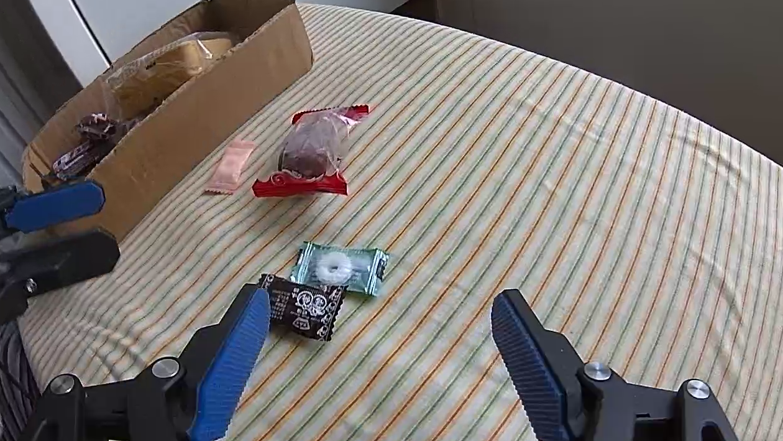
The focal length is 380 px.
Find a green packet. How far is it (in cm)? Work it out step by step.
Position in the image: (324, 265)
Endpoints: (336, 285), (342, 247)
Size in pixels = √((342 - 336)² + (285 - 247)²) = 38 px
True size ≈ 2.0 cm
Depth = focal length × true size / size in pixels = 380 × 2.0 / 38 = 20.0 cm
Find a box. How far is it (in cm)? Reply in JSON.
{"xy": [217, 102], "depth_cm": 25.1}
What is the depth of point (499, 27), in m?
0.672
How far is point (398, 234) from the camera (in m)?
0.198
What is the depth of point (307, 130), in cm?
21.4
